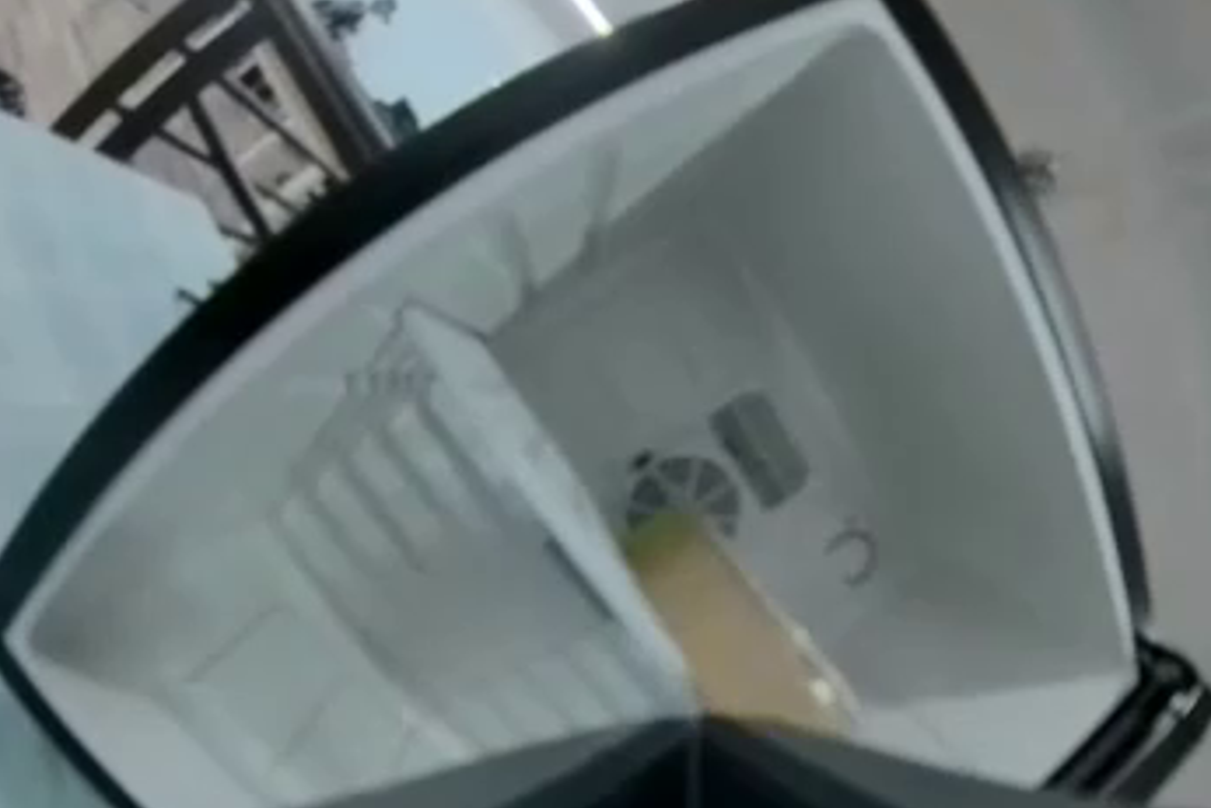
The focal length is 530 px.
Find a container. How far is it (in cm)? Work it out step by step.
Location: (736, 634)
Opposite edges: (682, 656), (773, 610)
Apparent size = √((773 - 682)² + (656 - 610)²) = 102 px
Actual size ≈ 4.3 cm
Depth = focal length · actual size / apparent size = 530 · 4.3 / 102 = 22.3 cm
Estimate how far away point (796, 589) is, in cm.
40.4
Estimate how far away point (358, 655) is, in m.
0.317
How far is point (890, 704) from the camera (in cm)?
32.9
